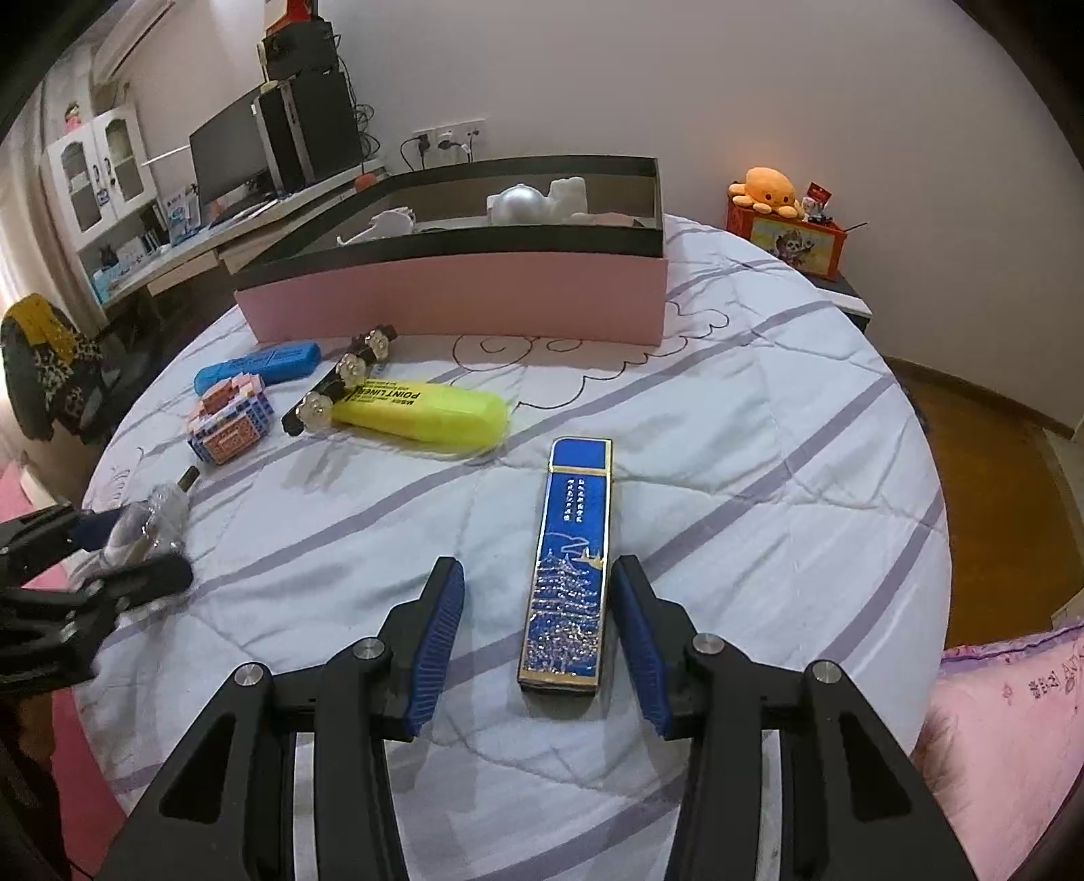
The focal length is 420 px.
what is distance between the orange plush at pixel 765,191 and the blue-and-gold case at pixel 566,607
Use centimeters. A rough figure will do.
116 cm
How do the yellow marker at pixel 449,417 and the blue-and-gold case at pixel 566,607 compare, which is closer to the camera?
the blue-and-gold case
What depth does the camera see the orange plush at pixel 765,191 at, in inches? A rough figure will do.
31 in
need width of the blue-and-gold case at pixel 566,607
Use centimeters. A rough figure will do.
2 cm
